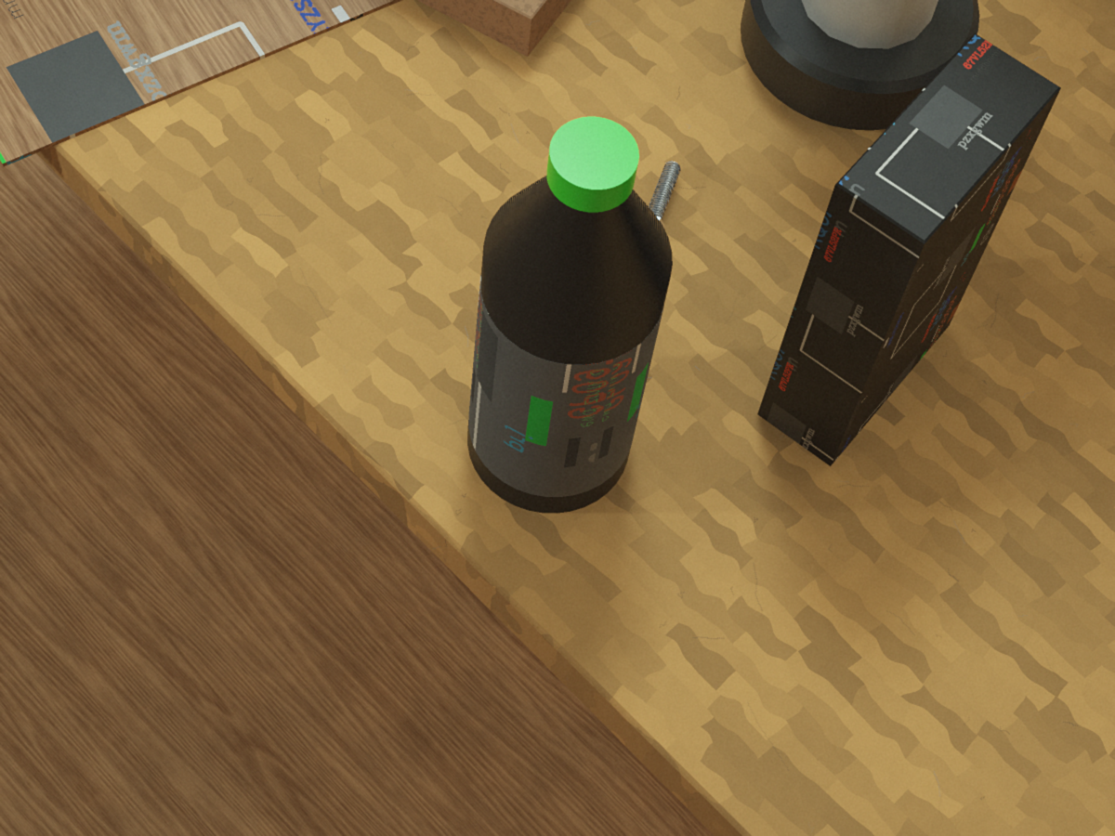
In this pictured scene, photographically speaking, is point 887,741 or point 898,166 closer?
point 898,166

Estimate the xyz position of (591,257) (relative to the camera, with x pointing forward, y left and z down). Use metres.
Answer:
(0.693, -0.012, -0.055)

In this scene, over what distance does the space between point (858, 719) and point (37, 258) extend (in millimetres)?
1128

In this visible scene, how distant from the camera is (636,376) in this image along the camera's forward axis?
0.76 metres

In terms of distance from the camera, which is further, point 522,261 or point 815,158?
point 815,158

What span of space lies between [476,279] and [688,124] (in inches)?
5.19

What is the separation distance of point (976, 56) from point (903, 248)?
8.7 cm

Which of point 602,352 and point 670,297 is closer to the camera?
point 602,352

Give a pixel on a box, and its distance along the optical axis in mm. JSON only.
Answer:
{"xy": [903, 244], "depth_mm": 714}

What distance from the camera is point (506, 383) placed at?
0.76 meters

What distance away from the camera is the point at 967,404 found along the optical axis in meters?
0.87

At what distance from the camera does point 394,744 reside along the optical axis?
1.55 meters

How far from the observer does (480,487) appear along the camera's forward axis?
0.83 meters

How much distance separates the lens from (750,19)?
3.071 ft

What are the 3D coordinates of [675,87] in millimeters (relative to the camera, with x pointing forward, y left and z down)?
(945, -55, -154)

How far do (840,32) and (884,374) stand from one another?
18.6 centimetres

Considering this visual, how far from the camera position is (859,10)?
0.90 meters

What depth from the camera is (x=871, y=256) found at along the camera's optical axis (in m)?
0.73
